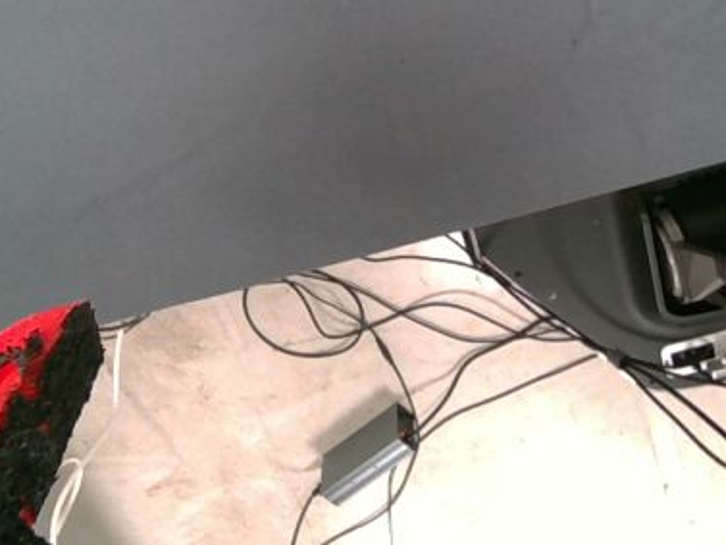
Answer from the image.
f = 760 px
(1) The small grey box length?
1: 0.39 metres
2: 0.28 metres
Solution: 2
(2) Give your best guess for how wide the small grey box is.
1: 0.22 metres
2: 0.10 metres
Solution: 2
